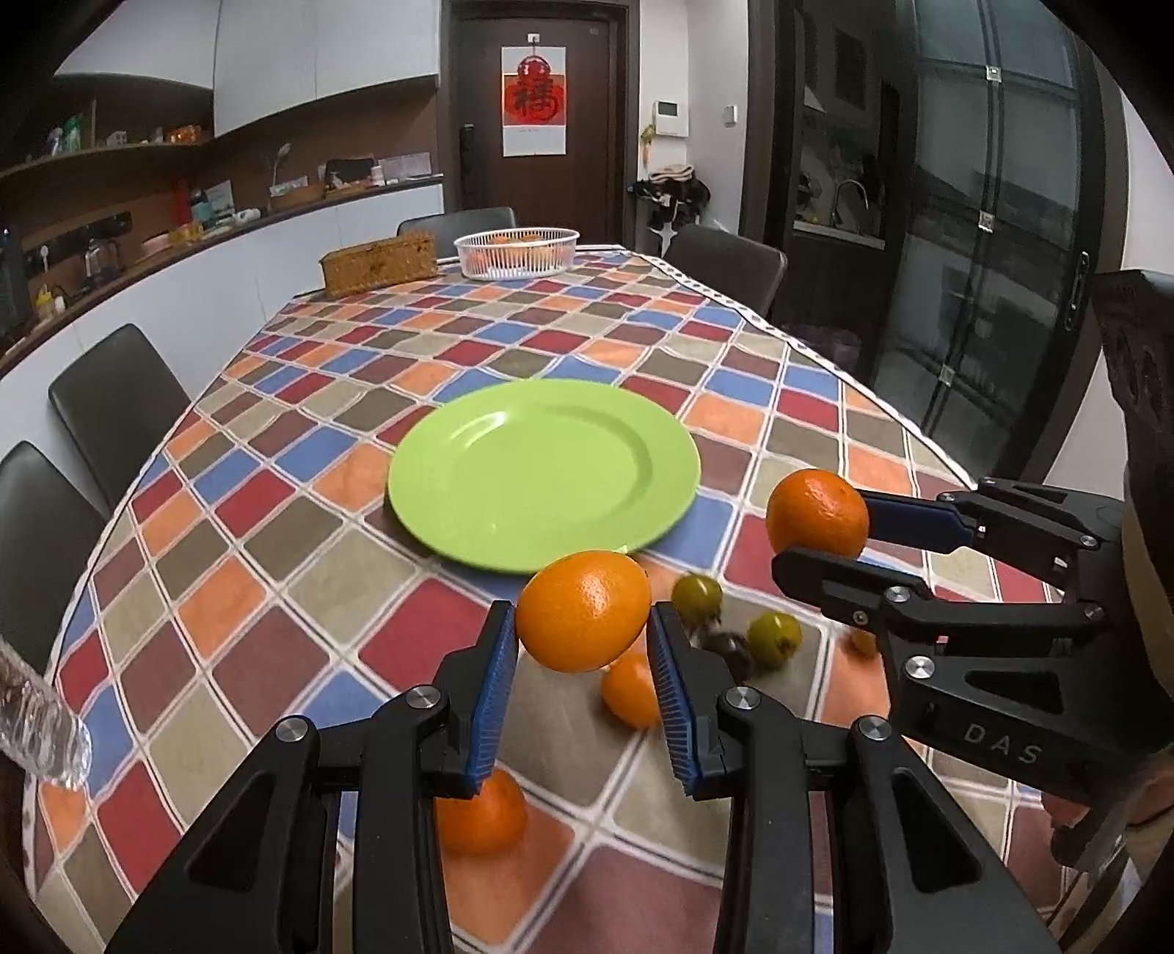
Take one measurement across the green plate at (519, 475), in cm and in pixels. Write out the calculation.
Real span ≈ 21.6 cm
Edges: (392, 504), (693, 442)
Span in pixels = sqrt((693 - 392)^2 + (504 - 442)^2) = 307 px
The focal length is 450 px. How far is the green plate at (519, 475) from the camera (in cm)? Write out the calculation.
Distance from the camera = focal length * real span / span in pixels = 450 * 21.6 / 307 = 31.7 cm
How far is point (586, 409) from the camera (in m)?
0.375
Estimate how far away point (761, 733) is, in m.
0.064
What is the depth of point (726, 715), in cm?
7.1
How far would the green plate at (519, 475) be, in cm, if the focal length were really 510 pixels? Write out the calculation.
Distance from the camera = focal length * real span / span in pixels = 510 * 21.6 / 307 = 35.9 cm
